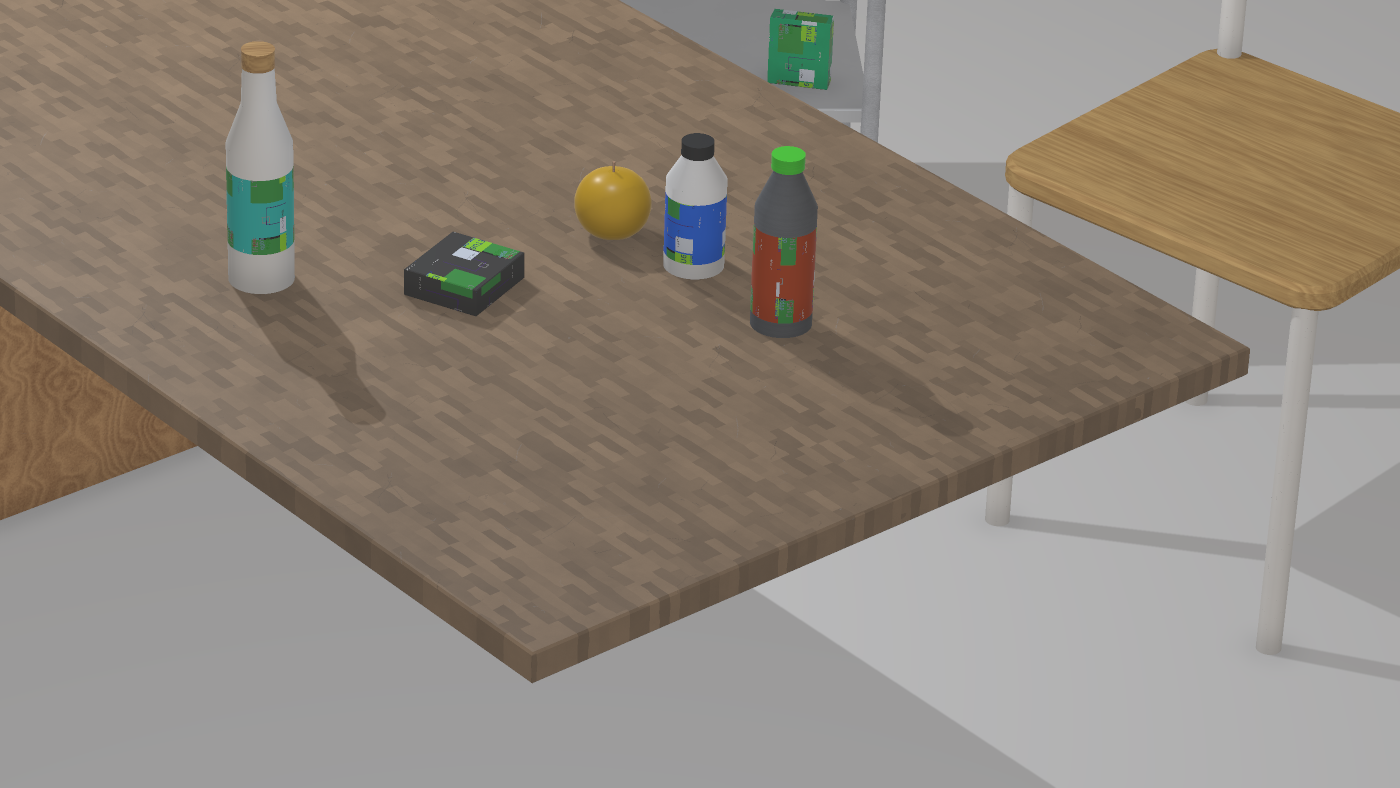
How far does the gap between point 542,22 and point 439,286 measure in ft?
1.95

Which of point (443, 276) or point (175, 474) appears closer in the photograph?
point (443, 276)

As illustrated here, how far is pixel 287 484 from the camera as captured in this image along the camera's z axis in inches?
160.29

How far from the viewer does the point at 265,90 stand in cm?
426.3

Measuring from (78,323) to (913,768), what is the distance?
119.0cm

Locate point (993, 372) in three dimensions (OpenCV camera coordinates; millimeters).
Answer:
(260, -19, 4268)

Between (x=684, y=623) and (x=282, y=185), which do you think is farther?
(x=684, y=623)

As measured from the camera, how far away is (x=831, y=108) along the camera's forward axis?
18.442 ft

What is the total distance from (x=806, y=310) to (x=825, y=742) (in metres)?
0.92

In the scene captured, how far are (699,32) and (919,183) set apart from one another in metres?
1.25

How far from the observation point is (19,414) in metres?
5.39

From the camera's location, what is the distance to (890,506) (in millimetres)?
4077

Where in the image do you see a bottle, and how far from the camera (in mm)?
[695, 211], 4362 mm

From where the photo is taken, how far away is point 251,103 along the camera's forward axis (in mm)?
4268

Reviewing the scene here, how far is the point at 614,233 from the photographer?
442.9cm

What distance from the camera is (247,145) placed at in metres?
4.28

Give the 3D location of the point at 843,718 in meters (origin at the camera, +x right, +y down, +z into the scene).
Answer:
(0.153, 0.346, 5.145)

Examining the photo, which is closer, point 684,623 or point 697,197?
point 697,197
